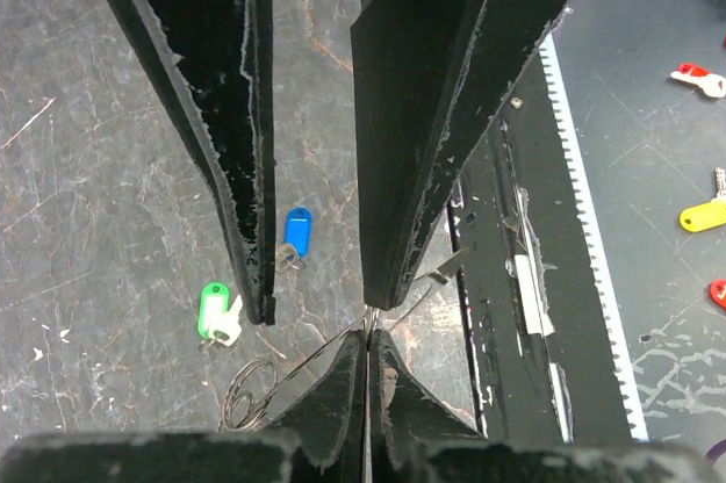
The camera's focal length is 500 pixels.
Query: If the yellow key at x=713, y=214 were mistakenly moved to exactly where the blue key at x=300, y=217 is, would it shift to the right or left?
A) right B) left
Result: B
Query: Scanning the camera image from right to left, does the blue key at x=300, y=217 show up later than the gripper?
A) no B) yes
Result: B
